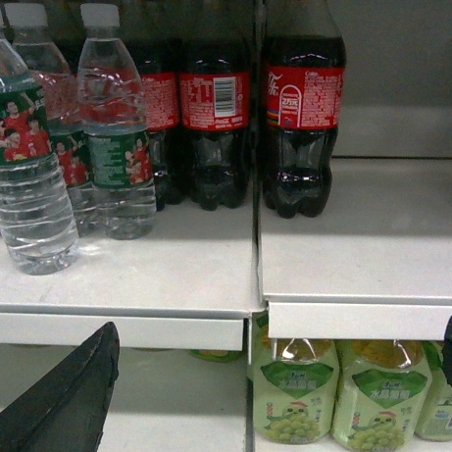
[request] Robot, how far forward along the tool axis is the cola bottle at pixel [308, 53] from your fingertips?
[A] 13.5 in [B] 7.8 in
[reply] A
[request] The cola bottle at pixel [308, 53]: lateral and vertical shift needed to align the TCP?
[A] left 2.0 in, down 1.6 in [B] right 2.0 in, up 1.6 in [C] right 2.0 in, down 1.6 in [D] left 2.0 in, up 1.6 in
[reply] B
